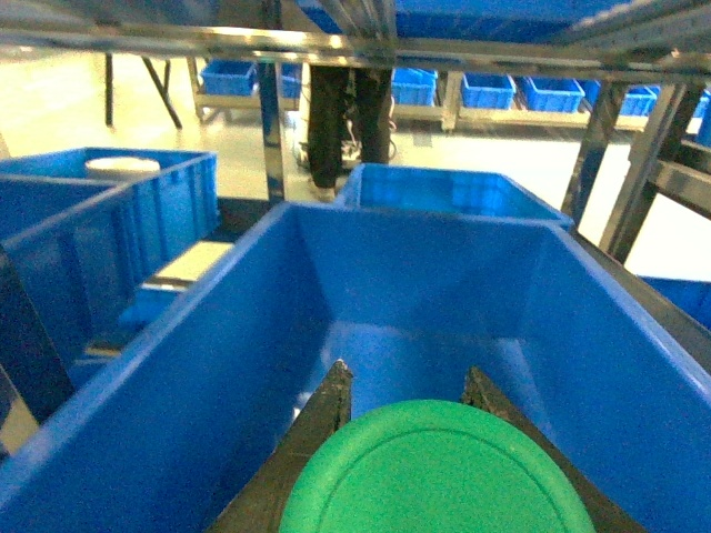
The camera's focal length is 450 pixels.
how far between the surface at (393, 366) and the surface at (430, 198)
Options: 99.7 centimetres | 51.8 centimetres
51.8 centimetres
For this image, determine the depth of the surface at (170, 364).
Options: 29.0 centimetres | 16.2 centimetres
29.0 centimetres
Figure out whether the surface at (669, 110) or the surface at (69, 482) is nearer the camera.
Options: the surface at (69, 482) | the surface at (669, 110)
the surface at (69, 482)
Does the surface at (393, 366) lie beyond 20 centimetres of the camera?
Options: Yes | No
Yes
